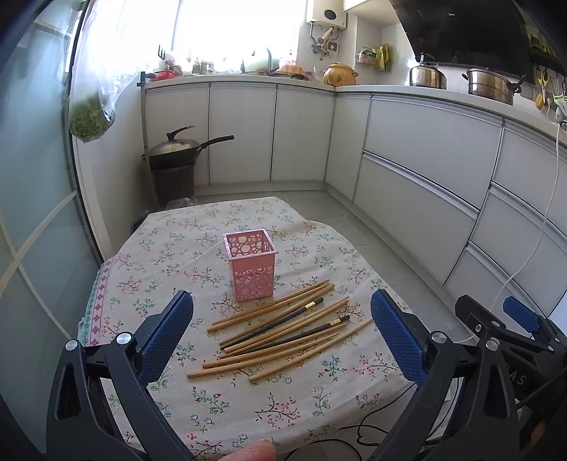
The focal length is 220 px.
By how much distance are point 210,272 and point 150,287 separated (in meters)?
0.130

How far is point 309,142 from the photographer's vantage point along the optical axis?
1.367m

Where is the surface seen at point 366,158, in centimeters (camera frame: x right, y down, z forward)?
(44.3, -39.1, 105.9)

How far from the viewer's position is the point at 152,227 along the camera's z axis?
526mm

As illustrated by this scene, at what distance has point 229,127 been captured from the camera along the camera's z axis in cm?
117.0

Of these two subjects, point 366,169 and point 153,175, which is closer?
point 153,175

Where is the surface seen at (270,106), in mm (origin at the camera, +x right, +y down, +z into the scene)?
(-82, -760, 1167)

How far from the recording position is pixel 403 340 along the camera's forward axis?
72 mm

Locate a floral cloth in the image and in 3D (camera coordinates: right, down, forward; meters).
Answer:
(212,400), at (-0.092, 0.217, 0.208)

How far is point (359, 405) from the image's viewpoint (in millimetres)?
211

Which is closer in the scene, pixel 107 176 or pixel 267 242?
pixel 267 242

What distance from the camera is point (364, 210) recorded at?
3.771ft

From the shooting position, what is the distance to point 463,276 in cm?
56.6

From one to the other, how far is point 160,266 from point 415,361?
0.477 m

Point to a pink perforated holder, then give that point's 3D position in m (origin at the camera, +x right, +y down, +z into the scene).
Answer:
(252, 264), at (-0.047, 0.050, 0.331)

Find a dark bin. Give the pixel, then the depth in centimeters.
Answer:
(173,184), 99.3 centimeters

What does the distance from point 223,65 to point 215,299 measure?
6.061ft

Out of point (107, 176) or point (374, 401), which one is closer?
point (374, 401)

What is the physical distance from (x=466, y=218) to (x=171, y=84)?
1527 mm

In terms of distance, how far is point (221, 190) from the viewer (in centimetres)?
138.2
